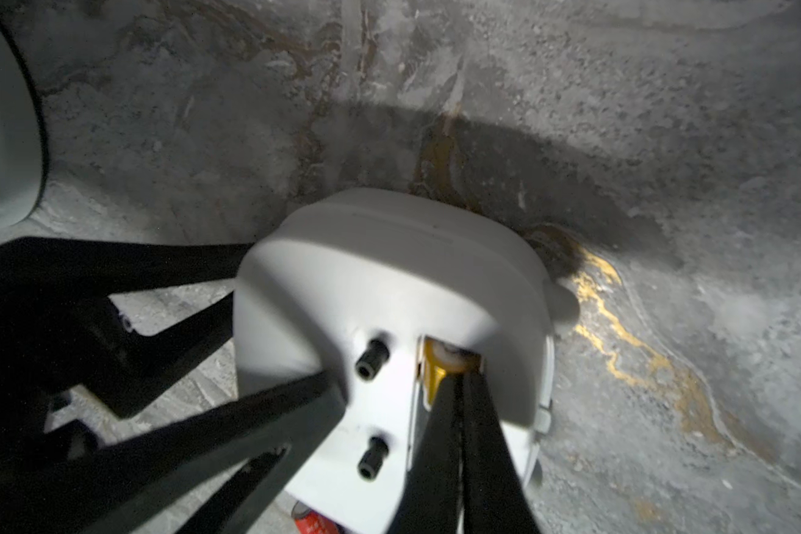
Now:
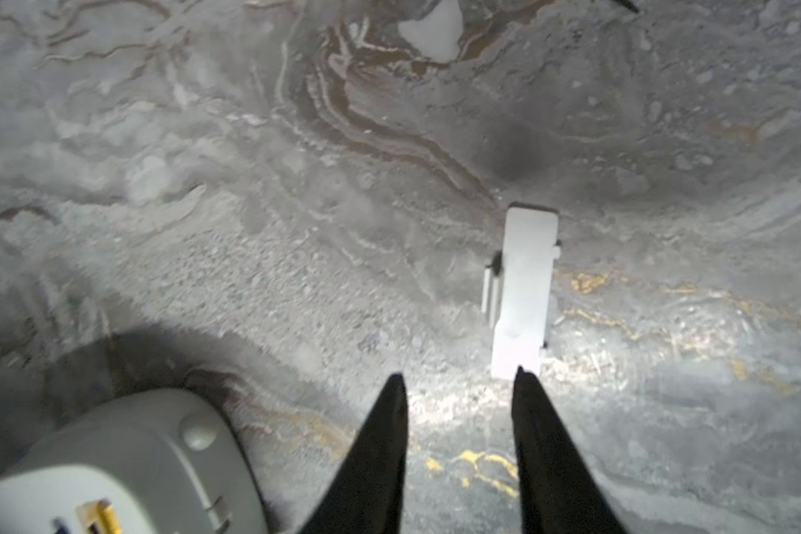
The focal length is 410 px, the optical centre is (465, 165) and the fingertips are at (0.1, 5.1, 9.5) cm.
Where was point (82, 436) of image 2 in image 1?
[423, 241]
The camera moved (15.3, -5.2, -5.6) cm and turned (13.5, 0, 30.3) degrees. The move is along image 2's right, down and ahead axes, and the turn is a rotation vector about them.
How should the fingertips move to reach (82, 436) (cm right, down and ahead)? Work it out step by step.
In image 1: (423, 241)
Lens distortion: small
Without the rotation = (423, 241) rotated by (-13.5, 0, -30.3) degrees = (494, 355)
Parallax in x = 494 - 82 = 412 px
Pixels from centre = 494 - 465 = 29 px
Depth = (focal length * move right - pixels from centre * move ahead) / parallax = (410 * 15.3 - 29 * (-5.6)) / 412 = (6273 - (-162.4)) / 412 = 6435.4 / 412 = 15.6 cm
Right of the camera ~ -14.6 cm
Down from the camera ~ 9.7 cm
From the fingertips = (right, down, depth) - fingertips = (-14.6, 9.7, 15.6) - (0.1, 5.1, 9.5) = (-14.7, 4.6, 6.1) cm
Between the fingers? no
